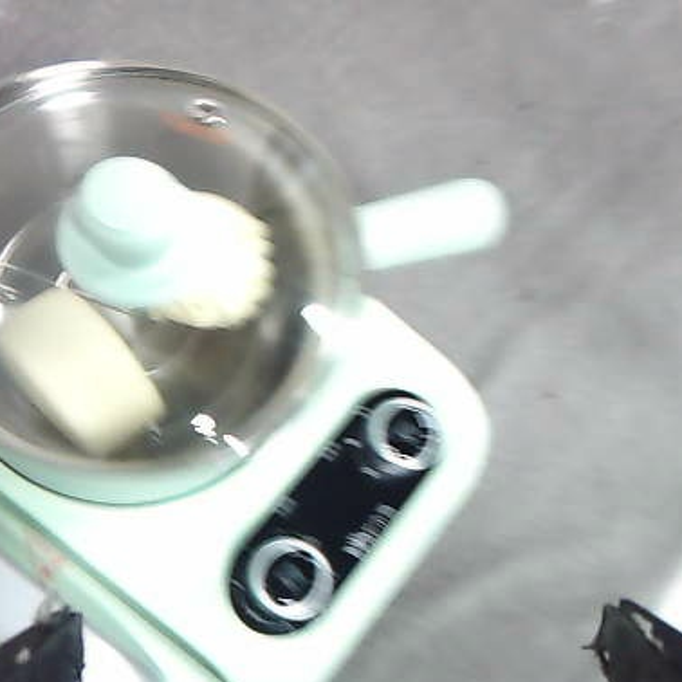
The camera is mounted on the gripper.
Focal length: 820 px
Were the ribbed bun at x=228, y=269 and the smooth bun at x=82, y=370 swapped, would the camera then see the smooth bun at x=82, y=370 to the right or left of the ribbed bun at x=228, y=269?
Right.
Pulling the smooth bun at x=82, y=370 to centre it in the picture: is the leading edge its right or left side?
Right.
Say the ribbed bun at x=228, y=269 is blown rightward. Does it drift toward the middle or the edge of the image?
The middle.
